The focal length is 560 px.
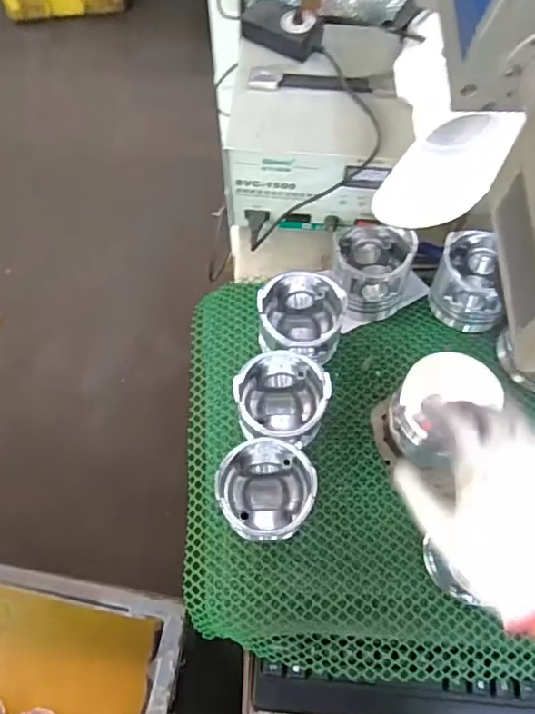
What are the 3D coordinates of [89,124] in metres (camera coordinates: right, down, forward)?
(-0.553, -0.720, 1.721)

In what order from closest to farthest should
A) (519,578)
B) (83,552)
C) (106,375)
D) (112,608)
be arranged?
(519,578) → (112,608) → (83,552) → (106,375)

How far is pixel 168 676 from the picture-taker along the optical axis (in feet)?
1.953

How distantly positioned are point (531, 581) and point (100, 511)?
3.548ft

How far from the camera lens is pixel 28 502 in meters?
1.291

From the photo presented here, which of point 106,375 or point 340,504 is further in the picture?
point 106,375

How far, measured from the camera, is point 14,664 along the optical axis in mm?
835

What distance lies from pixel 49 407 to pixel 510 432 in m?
1.223

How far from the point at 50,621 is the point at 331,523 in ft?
1.804

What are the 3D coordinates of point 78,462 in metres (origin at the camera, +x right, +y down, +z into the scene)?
(-0.457, 0.256, 1.337)

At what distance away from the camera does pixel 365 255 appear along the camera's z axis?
2.209 ft

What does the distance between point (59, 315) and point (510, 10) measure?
1405 mm

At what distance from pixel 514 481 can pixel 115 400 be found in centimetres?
114.5

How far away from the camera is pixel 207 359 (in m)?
0.643

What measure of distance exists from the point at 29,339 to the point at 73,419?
0.874ft

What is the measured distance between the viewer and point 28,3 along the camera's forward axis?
180.4 centimetres

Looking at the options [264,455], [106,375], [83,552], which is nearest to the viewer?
[264,455]

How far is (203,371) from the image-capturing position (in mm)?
638

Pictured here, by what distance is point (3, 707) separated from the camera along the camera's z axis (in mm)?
811

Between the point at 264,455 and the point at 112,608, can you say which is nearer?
the point at 264,455

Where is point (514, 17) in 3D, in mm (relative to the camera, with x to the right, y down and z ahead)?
(134, -184, 306)

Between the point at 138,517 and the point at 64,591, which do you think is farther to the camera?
the point at 138,517

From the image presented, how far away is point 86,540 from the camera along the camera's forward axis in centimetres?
124.2
